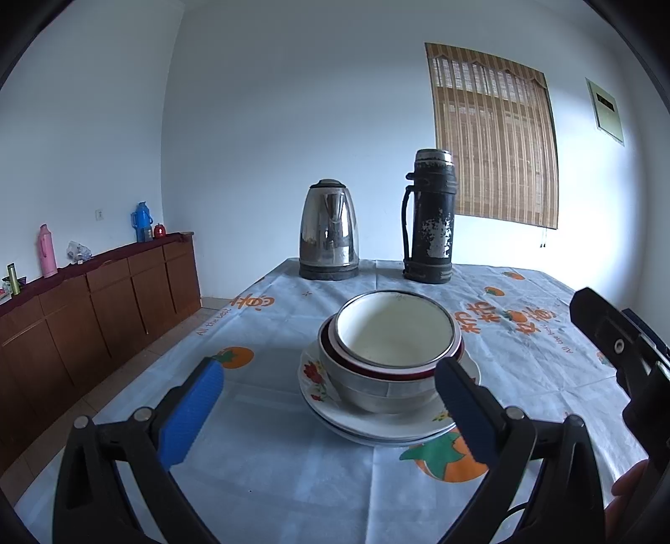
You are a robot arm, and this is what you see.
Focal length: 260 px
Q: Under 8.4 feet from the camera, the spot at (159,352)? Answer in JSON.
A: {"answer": true}
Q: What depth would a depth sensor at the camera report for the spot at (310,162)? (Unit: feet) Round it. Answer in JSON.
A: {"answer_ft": 6}
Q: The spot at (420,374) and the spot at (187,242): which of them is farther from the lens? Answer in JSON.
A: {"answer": "spot at (187,242)"}
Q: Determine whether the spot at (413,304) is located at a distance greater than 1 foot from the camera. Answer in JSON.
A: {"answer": false}
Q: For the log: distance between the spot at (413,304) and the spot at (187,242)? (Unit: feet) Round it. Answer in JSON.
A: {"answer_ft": 8}
